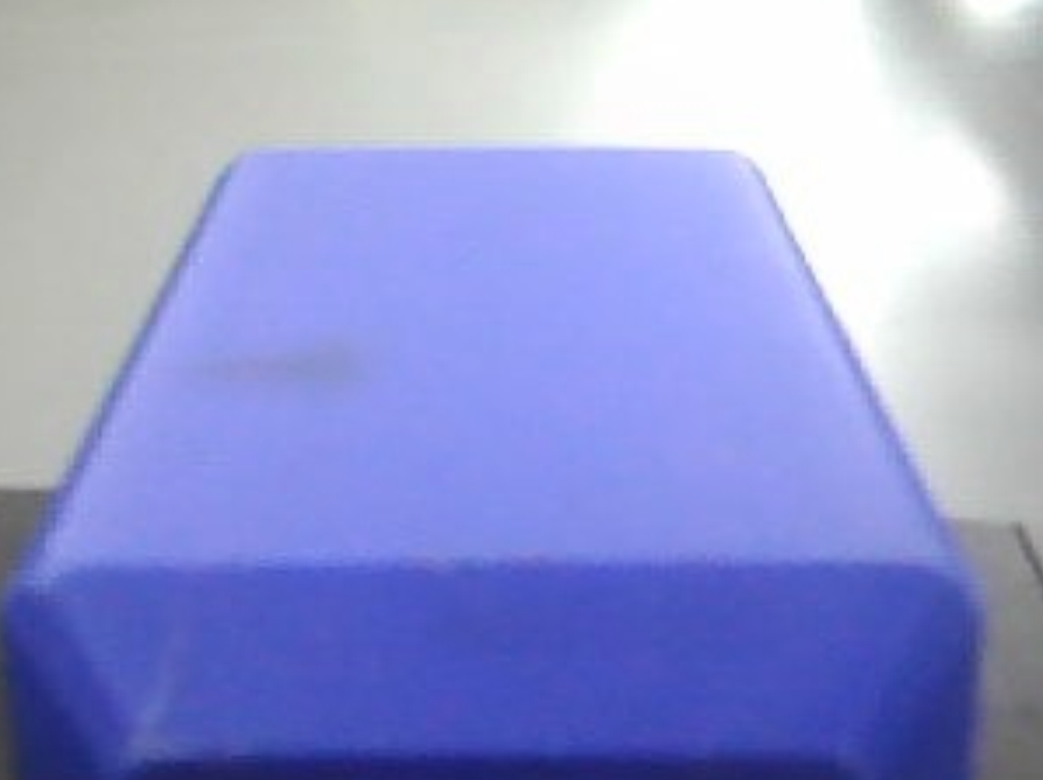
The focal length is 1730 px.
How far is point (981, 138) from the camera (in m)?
2.609
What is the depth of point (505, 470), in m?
0.086
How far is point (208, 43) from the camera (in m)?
2.972
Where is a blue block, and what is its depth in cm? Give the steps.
Location: (495, 624)
Edges: (8, 657), (974, 657)
Size in pixels = 974 − 8 = 966 px
Actual size ≈ 4.2 cm
Distance = focal length × actual size / size in pixels = 1730 × 4.2 / 966 = 7.5 cm
